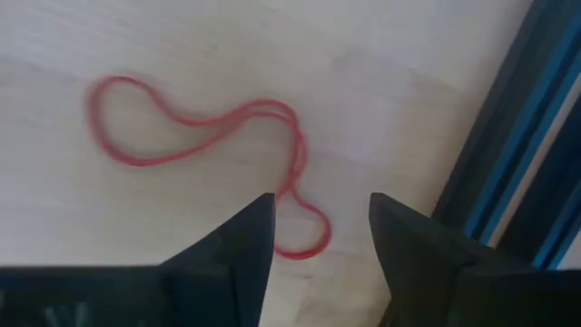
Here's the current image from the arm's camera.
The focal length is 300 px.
For pixel 374,79 and pixel 234,285, which is farther from the camera? Tell me briefly.
Pixel 374,79, I'd say.

Estimate the camera's range to pixel 112,310. Answer in a sentence.
The depth is 3.5 centimetres.

Estimate how far from the lens pixel 320,265 is. Answer in a sentence.
It's about 15.3 centimetres away.

What's the distance to pixel 291,97 from the camera position? Answer in a sentence.
It's 12.6 centimetres away.

Estimate depth: pixel 454,129. Tell me briefly.
Maybe 14.8 centimetres.

Pixel 93,236 — depth? Answer in a sentence.
I'd estimate 12.3 centimetres.

